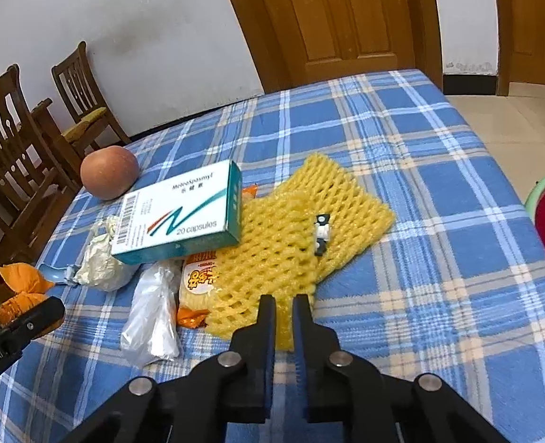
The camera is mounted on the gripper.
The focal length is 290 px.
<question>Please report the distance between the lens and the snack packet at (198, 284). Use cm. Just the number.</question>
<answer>17.0</answer>
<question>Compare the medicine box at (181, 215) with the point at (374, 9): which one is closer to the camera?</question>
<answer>medicine box at (181, 215)</answer>
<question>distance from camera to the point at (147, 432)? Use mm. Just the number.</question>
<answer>52</answer>
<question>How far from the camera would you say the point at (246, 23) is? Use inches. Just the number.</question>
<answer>47.4</answer>
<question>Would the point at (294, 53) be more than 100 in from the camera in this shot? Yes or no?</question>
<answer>no</answer>
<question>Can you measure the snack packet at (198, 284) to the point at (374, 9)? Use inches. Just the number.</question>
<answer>65.7</answer>
